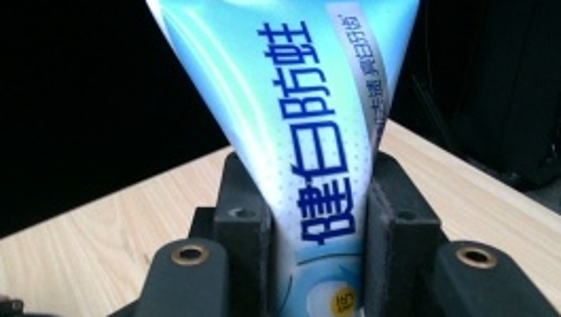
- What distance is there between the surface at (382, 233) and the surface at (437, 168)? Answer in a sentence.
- distance from the surface at (382, 233) to the surface at (437, 168) is roughly 45.0 centimetres
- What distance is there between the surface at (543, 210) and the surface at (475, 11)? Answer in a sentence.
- distance from the surface at (543, 210) to the surface at (475, 11) is roughly 95.9 centimetres
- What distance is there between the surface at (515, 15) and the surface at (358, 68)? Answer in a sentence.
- distance from the surface at (515, 15) to the surface at (358, 68) is roughly 128.5 centimetres
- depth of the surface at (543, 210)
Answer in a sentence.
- Measured from the camera, the surface at (543, 210) is 43.8 centimetres away.
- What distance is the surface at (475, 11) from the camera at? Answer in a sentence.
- The camera sees the surface at (475, 11) at a depth of 124.2 centimetres.
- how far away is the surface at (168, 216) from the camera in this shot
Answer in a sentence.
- From where the picture was taken, the surface at (168, 216) is about 46.3 centimetres away.
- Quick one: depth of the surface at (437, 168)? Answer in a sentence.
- The surface at (437, 168) appears at a camera distance of 49.9 centimetres.
